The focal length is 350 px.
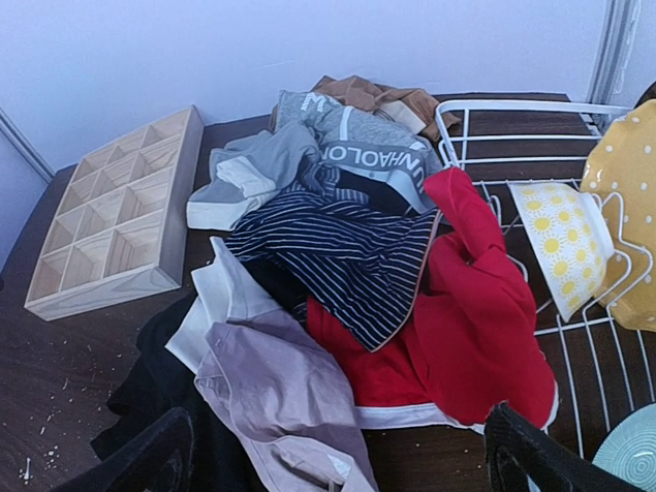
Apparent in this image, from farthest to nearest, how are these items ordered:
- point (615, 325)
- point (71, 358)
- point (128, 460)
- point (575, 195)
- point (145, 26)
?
point (145, 26), point (71, 358), point (615, 325), point (575, 195), point (128, 460)

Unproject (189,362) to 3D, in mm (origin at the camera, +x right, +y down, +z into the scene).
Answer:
(-106, 89, 244)

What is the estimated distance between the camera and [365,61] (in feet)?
1.517

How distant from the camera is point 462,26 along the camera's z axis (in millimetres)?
392

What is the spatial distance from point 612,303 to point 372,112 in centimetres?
35.2

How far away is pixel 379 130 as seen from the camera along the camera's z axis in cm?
37.6

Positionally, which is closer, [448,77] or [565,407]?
[565,407]

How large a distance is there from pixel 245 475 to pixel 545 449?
246 millimetres

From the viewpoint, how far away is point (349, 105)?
0.425 m

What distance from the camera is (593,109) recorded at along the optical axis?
0.268m

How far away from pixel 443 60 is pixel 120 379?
595 mm

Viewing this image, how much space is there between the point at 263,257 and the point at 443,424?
0.739 feet

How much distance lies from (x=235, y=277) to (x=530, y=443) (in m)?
0.242

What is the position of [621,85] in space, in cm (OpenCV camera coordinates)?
(44.1, -24.2, 35.9)

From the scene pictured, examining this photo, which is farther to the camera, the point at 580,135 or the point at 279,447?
the point at 580,135

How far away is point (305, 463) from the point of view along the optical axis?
0.222 metres

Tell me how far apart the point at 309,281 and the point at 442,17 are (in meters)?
0.389

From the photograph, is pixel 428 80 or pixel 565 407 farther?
pixel 428 80

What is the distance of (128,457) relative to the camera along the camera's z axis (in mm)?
63

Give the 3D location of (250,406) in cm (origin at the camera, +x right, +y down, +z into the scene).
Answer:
(-5.7, 11.7, 23.3)

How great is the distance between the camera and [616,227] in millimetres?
242

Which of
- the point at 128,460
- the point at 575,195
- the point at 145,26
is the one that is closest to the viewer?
the point at 128,460

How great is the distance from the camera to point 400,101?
0.427 meters
